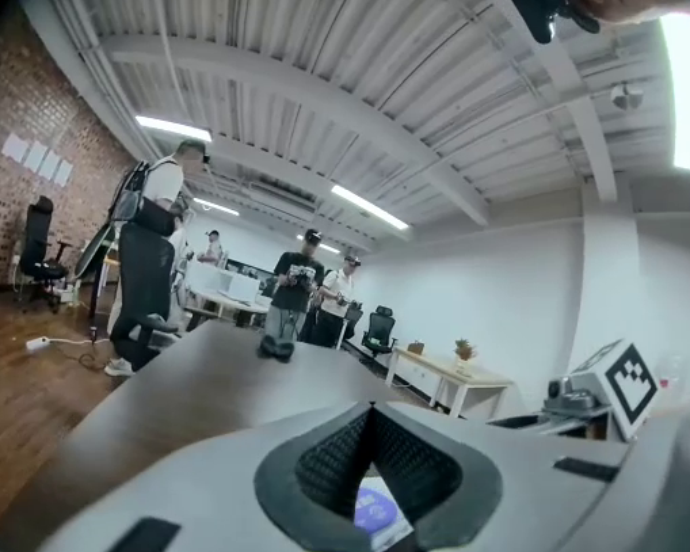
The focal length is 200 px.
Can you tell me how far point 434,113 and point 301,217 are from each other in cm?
348.3

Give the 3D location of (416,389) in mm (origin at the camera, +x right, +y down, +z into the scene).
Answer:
(1118, 1801, 2805)

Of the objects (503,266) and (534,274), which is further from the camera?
(503,266)

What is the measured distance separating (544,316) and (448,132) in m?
2.20

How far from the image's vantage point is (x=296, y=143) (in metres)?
2.75

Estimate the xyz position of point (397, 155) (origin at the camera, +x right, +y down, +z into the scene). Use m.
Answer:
(0.539, -1.318, 2.032)

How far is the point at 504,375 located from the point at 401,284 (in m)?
2.50

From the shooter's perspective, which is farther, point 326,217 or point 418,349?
point 326,217

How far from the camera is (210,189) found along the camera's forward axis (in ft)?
15.05

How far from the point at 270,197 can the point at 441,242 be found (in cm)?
336.3

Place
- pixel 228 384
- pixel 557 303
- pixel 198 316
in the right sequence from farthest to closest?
pixel 557 303 → pixel 198 316 → pixel 228 384

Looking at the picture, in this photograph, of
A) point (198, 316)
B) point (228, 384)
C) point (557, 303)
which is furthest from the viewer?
point (557, 303)

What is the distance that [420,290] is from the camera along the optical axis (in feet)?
11.18

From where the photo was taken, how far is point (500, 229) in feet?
7.54

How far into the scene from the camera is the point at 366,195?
3.58 metres

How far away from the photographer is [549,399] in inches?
5.12

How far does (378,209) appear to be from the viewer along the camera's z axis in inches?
108.43

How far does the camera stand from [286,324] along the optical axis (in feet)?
5.68

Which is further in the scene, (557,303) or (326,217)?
(326,217)

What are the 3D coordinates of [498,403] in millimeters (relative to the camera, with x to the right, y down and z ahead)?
(1662, 1375, 1609)

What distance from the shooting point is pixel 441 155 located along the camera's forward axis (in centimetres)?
211.8

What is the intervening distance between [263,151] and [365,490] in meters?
3.97

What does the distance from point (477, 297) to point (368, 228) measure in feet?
10.50
